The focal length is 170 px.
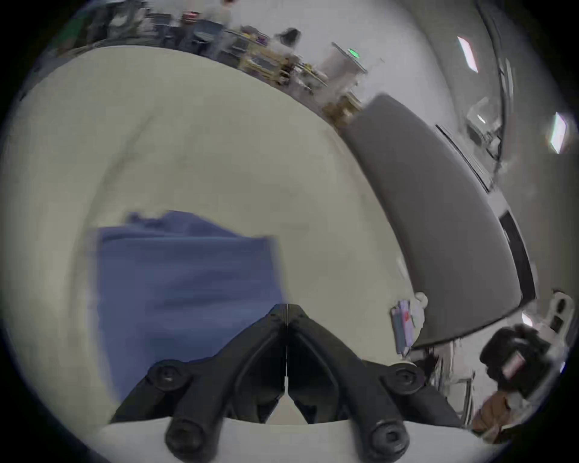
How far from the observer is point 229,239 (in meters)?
0.228

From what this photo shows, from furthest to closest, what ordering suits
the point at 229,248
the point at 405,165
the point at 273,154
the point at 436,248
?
1. the point at 405,165
2. the point at 436,248
3. the point at 273,154
4. the point at 229,248

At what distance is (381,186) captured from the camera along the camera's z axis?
85.4 cm

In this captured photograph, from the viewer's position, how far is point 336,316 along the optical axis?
0.958ft

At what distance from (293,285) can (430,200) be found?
0.776 m

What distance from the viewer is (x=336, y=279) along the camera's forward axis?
33.8 centimetres

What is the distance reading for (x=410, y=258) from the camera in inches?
26.07

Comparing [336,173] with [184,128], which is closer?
[184,128]

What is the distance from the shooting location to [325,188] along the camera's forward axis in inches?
19.97

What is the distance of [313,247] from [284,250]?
7.5 centimetres

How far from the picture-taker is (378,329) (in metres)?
0.352

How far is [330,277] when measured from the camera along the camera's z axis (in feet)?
1.085

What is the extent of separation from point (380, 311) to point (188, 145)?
0.588 meters

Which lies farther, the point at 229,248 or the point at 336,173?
the point at 336,173

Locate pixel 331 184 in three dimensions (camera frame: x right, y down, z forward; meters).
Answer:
(0.143, -0.164, 0.558)

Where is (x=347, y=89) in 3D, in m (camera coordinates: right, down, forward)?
(2.064, -5.064, 4.479)

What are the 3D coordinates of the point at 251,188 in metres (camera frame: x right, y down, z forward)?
(-0.072, -0.082, 0.310)

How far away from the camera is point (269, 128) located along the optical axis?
1.600 ft

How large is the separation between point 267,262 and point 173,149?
0.838 feet

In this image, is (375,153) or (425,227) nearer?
(425,227)

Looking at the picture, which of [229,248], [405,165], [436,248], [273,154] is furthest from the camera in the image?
[405,165]

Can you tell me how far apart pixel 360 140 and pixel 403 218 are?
639mm

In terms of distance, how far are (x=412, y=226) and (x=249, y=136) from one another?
77.8 cm
